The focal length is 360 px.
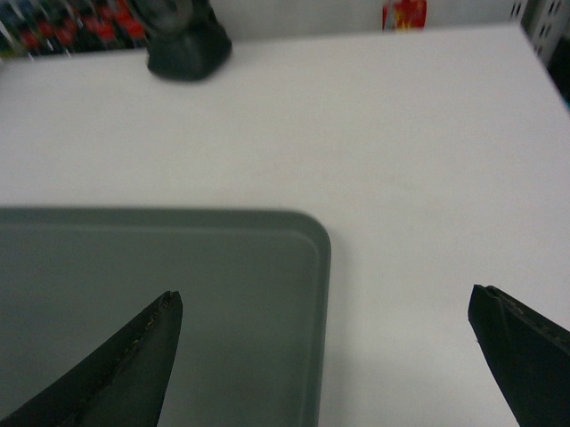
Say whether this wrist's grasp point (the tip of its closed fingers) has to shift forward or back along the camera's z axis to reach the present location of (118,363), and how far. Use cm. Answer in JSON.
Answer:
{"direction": "back", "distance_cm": 3.1}

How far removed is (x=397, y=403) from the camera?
19.1 centimetres

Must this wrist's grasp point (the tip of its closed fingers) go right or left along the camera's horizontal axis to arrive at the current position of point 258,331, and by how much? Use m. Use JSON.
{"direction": "left", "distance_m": 0.029}

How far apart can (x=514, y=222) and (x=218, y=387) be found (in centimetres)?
23.1

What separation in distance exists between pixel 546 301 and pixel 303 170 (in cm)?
20.4

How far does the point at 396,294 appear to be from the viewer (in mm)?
233

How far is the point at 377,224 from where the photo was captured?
272 millimetres

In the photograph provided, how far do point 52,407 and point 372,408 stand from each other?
17.1 cm

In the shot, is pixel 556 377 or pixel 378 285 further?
pixel 378 285

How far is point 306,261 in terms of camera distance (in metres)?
0.25

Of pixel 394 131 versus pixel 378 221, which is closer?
pixel 378 221

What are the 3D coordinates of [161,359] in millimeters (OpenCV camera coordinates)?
(-32, 35, 87)

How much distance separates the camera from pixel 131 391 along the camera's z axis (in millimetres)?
73

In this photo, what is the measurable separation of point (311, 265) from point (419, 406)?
10.5 cm

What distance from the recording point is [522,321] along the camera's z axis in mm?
82

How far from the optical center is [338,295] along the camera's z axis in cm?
23.7

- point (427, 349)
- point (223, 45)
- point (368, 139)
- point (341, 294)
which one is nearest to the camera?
point (427, 349)

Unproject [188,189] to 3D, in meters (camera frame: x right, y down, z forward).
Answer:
(-0.095, -0.027, 0.329)

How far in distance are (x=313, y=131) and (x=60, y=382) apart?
0.33 metres

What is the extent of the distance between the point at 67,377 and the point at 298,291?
0.18 meters

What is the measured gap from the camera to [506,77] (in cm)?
37.6

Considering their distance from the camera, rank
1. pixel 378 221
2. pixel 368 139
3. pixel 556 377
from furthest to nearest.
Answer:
pixel 368 139 > pixel 378 221 > pixel 556 377

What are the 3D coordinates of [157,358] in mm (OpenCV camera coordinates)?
(-32, 33, 84)

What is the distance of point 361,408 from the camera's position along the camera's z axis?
19.2cm

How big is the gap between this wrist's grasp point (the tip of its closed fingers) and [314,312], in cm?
12.9

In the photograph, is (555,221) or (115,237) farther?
(115,237)

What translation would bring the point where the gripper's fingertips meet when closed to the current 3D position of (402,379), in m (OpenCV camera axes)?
(0.053, 0.068, 0.097)
